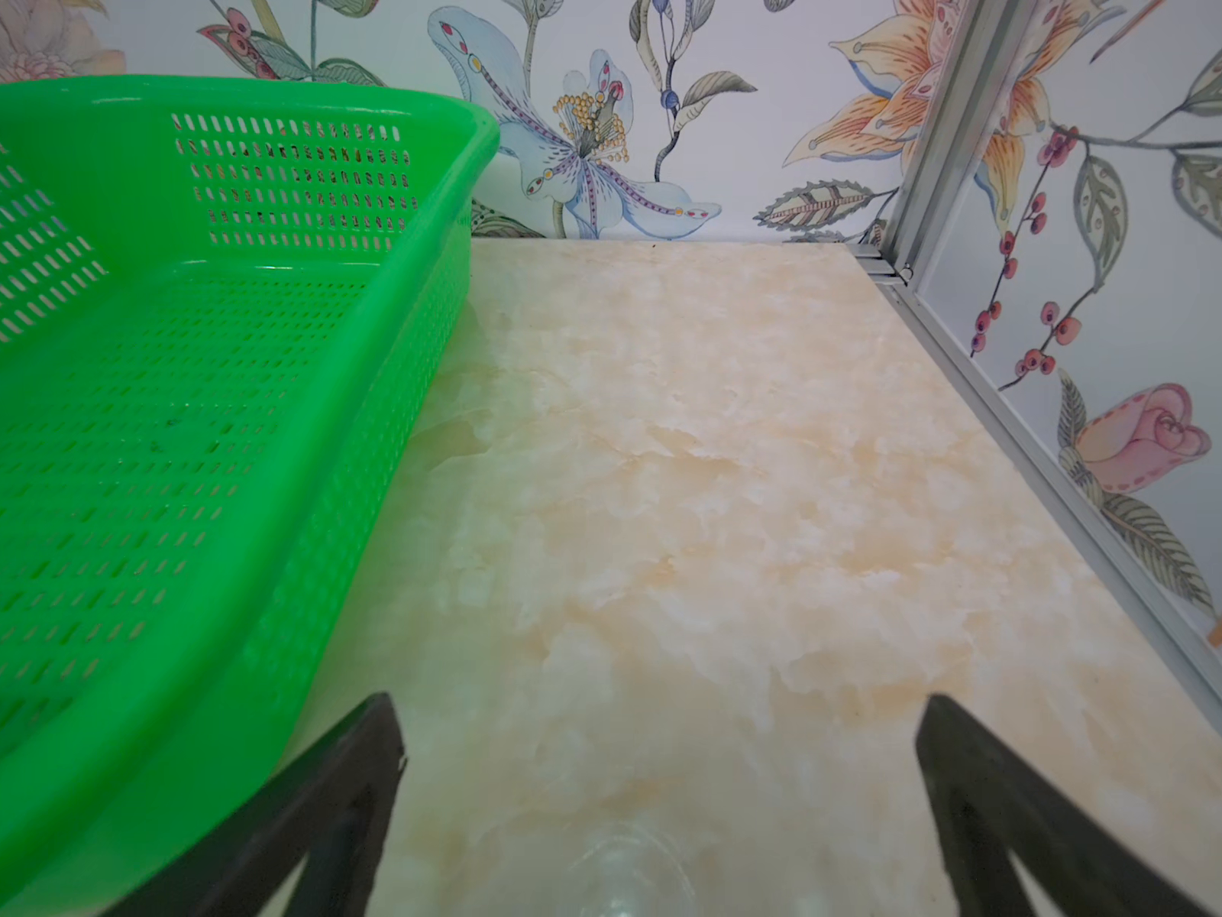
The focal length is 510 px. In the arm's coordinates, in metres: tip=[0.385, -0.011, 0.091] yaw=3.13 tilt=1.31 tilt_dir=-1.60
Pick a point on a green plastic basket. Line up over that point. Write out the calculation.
Green plastic basket: pixel (189, 357)
Going straight down, the gripper lands at: (651, 851)
Gap right in the image ≈ -0.247 m
Gap up in the image ≈ 0.186 m
Image right, in the arm's axes = (cos(yaw), sin(yaw)) = (cos(3.13), sin(3.13)) = (-1.000, 0.012)
Image up, in the arm's axes = (-sin(yaw), cos(yaw)) = (-0.012, -1.000)
Move = gap right × image right + gap up × image up = -0.247 × (-1.000, 0.012) + 0.186 × (-0.012, -1.000) = (0.245, -0.189) m
New position = tip + move = (0.385, -0.011) + (0.245, -0.189) = (0.630, -0.200) m
Distance to move = √(0.245² + (-0.189)²) = 0.309 m
Lined up already (within 0.02 m)? 0.309 ≥ 0.02, so no
